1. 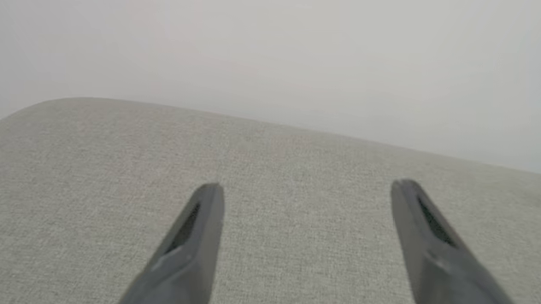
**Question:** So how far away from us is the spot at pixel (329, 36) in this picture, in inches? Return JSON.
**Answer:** {"estimate_in": 23.9}

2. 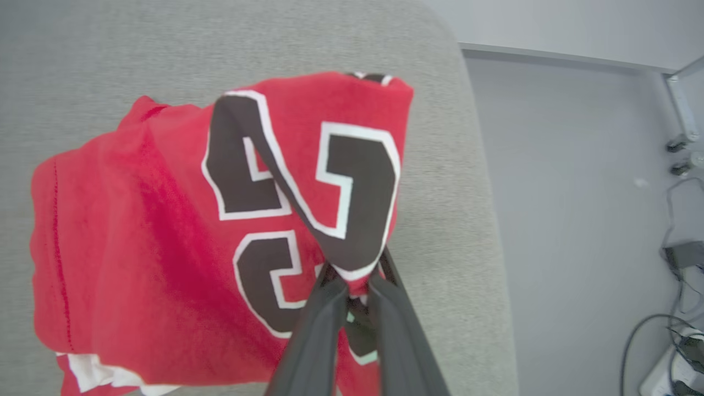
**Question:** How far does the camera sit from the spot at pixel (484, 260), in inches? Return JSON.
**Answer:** {"estimate_in": 7.9}

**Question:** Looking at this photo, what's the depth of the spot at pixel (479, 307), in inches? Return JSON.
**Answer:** {"estimate_in": 8.0}

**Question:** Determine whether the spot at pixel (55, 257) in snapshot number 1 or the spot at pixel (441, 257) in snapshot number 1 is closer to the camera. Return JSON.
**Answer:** {"estimate": "spot at pixel (441, 257) in snapshot number 1"}

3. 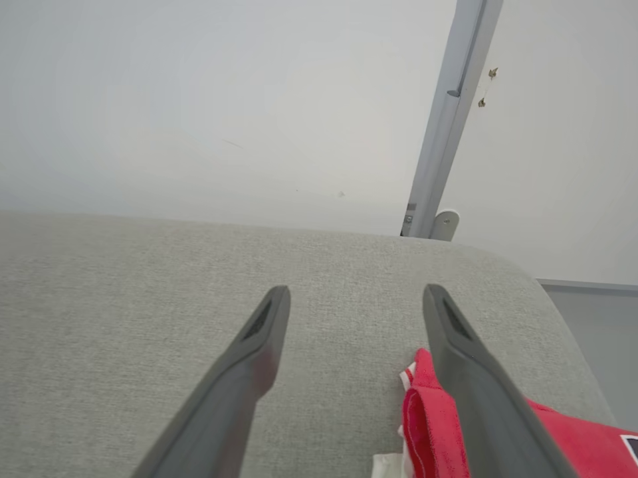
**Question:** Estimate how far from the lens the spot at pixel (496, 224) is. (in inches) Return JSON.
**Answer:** {"estimate_in": 21.8}

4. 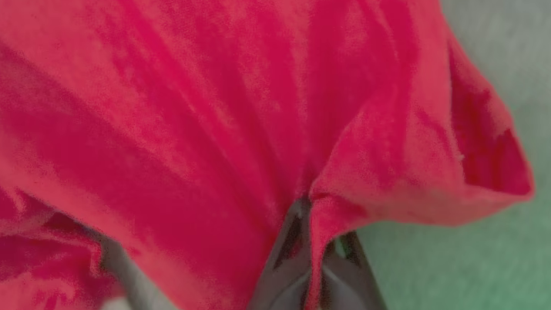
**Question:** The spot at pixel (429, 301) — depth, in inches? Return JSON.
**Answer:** {"estimate_in": 3.5}

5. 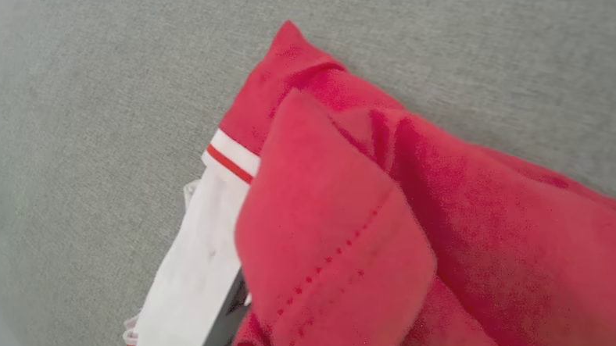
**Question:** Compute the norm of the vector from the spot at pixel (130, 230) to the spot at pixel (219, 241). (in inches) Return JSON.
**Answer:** {"estimate_in": 3.9}

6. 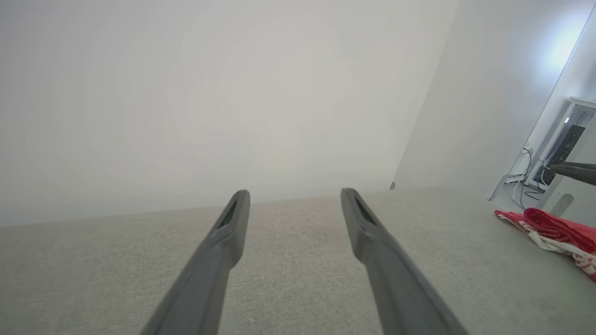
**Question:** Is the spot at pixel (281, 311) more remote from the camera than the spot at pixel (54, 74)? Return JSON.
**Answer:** {"estimate": false}

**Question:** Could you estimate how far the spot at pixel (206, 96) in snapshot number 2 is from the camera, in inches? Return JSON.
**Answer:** {"estimate_in": 8.7}

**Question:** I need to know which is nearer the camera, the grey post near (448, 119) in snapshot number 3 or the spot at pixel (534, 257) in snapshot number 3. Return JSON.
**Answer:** {"estimate": "grey post near (448, 119) in snapshot number 3"}

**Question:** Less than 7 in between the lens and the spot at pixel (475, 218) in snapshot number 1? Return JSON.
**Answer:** {"estimate": false}

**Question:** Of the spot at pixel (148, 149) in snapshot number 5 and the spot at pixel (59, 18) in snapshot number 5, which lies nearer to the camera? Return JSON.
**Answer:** {"estimate": "spot at pixel (148, 149) in snapshot number 5"}

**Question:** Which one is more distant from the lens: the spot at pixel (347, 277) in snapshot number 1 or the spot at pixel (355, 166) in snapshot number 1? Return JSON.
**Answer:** {"estimate": "spot at pixel (355, 166) in snapshot number 1"}

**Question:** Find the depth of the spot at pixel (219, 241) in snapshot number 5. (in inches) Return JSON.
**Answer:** {"estimate_in": 5.8}

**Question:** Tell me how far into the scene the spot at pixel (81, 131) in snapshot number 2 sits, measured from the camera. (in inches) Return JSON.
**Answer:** {"estimate_in": 8.3}

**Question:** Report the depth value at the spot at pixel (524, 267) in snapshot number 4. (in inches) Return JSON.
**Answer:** {"estimate_in": 3.2}

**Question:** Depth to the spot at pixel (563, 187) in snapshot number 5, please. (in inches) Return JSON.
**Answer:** {"estimate_in": 5.0}

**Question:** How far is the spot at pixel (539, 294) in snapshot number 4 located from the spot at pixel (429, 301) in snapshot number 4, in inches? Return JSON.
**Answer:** {"estimate_in": 1.0}

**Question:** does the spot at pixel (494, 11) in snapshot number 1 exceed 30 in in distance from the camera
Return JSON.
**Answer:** {"estimate": false}

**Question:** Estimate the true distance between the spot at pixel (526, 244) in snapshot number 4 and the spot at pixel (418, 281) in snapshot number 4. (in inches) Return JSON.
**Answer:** {"estimate_in": 1.0}

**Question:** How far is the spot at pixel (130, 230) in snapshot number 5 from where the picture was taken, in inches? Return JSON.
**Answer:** {"estimate_in": 8.6}

